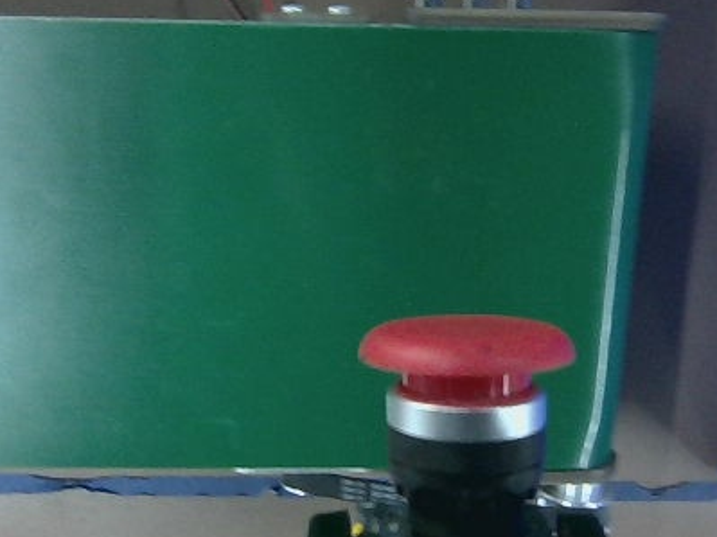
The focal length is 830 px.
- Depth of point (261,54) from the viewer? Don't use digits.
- Ten inches.
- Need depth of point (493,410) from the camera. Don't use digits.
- Six inches.
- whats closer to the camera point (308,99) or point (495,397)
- Point (495,397).
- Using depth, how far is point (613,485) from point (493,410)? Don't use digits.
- Ten inches.
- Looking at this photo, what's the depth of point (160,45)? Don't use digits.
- Ten inches.
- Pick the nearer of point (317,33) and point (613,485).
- Point (317,33).
